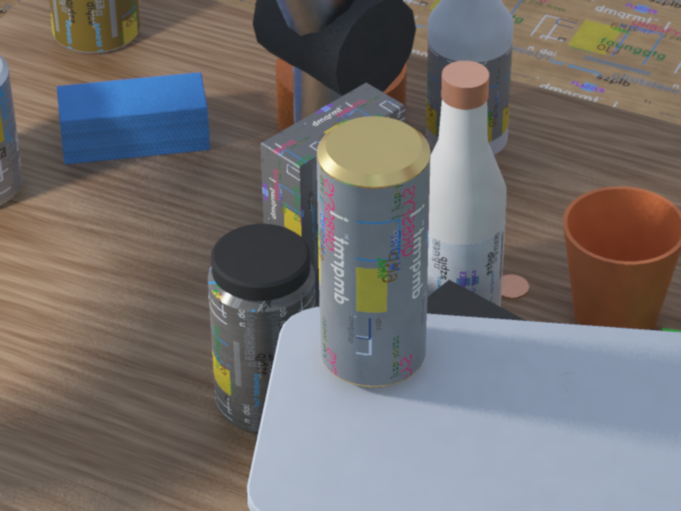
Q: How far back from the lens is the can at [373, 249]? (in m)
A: 1.00 meters
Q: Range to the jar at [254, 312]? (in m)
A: 1.37 meters
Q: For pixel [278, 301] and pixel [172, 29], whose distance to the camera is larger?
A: Pixel [172, 29]
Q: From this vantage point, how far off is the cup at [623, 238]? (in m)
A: 1.53 meters
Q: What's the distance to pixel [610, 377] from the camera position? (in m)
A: 1.07 meters
